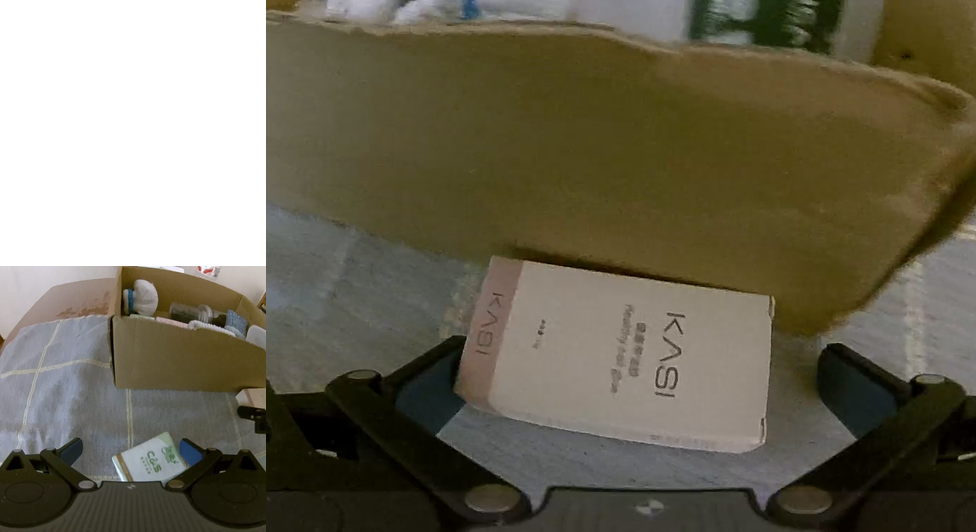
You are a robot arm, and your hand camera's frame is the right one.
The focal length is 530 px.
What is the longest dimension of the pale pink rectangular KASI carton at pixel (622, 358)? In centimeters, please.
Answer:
7.1 centimeters.
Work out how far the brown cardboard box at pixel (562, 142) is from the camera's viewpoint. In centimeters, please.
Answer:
9.2 centimeters.
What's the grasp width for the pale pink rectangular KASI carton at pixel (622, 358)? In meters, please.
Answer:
0.039 meters.
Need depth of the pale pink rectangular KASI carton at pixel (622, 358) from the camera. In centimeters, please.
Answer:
11.7 centimeters.
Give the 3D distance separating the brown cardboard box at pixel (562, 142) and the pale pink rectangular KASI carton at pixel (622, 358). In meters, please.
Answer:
0.052 meters.
